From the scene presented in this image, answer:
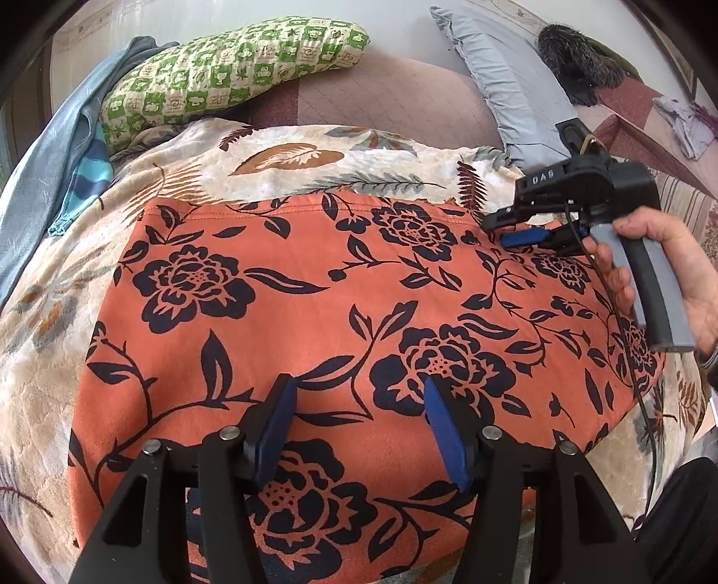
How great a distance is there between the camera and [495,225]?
0.765ft

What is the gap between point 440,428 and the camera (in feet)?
0.30

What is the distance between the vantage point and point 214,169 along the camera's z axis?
0.30 metres

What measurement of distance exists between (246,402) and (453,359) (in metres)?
0.11

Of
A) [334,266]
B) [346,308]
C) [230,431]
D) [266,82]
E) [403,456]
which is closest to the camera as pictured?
[230,431]

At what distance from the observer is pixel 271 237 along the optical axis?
0.18m

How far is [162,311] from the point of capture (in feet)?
0.39

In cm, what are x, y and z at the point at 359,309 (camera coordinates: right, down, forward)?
(0.1, 0.0, 15.5)

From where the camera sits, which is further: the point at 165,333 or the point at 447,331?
the point at 447,331

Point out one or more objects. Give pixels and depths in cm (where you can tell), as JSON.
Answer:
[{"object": "leaf-patterned blanket", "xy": [292, 157], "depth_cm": 34.6}, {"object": "grey-blue pillow", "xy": [507, 90]}, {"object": "green checked pillow", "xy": [225, 77]}]

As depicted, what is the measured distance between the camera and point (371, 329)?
0.485 feet

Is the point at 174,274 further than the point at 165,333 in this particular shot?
Yes

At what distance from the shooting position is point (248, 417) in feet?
0.27

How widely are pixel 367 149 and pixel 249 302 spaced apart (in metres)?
0.38

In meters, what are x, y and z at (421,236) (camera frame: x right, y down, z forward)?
(0.052, -0.059, 0.216)

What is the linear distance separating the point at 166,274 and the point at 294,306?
84 millimetres

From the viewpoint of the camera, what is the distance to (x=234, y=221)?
0.19 meters

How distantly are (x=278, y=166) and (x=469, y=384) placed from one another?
0.33 m
